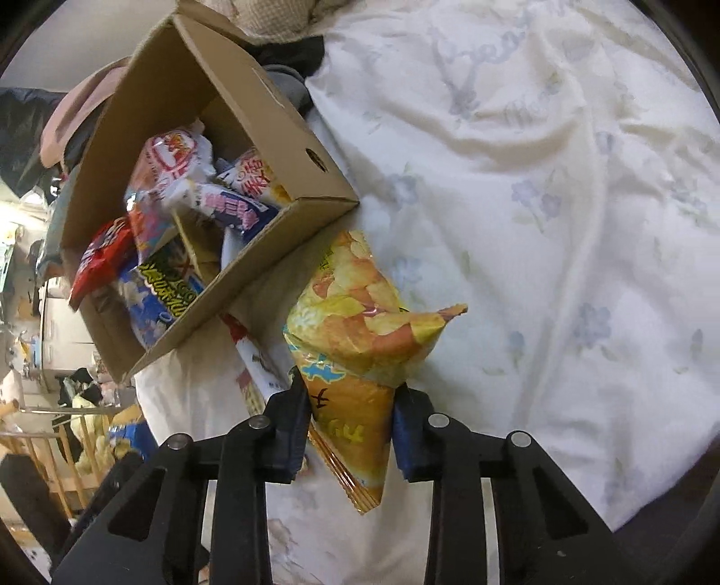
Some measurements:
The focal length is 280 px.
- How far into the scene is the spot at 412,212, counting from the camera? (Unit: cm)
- Relative to the camera, the spot at 412,212 sits at a depth of 14.9cm.
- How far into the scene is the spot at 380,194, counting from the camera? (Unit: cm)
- Relative to the camera, the spot at 380,194 sits at a depth of 16.1cm.
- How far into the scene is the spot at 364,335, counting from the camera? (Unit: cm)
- Relative to the camera, the spot at 364,335 sits at a depth of 8.6cm.
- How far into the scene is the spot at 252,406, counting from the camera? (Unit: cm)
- Relative to the camera, the spot at 252,406 sits at a depth of 19.9cm.
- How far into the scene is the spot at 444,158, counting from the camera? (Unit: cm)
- Relative to the camera, the spot at 444,158 sits at a depth of 14.2cm.
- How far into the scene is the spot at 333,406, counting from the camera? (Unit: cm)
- Relative to the camera, the spot at 333,406 sits at a depth of 9.3cm.
